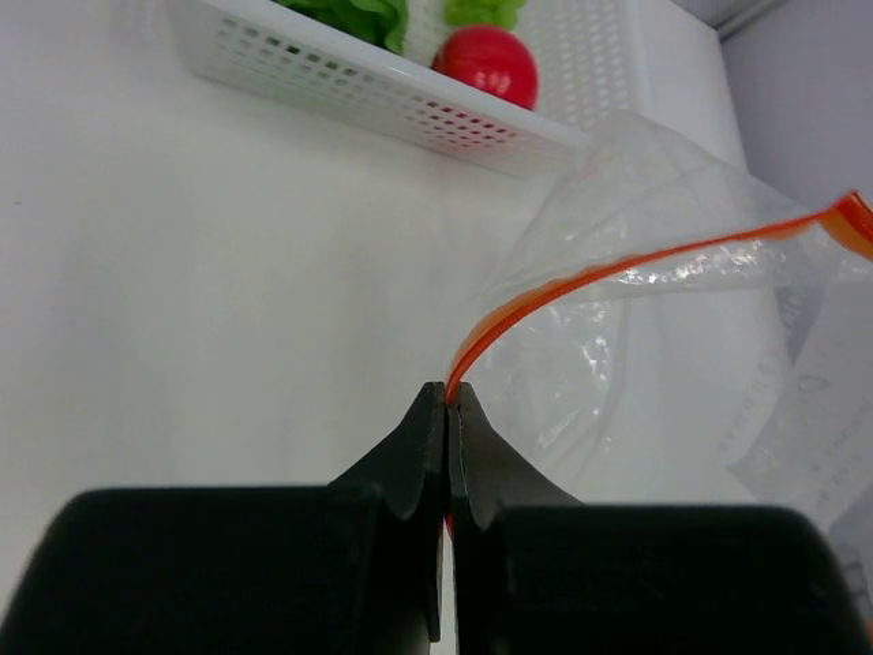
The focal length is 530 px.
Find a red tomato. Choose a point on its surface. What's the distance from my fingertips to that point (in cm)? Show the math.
Where the fingertips would meet: pixel (446, 397), depth ≈ 14.9 cm
Red tomato: pixel (480, 55), depth ≈ 34.4 cm
Forward = object depth - fingertip depth = 34.4 - 14.9 = 19.5 cm
Right of the fingertips ≈ 2.3 cm
Down from the fingertips ≈ -19.7 cm
Total distance = √(forward² + right² + down²) = √(19.5² + 2.3² + (-19.7)²) = 27.8 cm
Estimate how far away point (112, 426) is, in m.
0.253
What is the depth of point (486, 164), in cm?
41.8
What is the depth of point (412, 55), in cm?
40.9
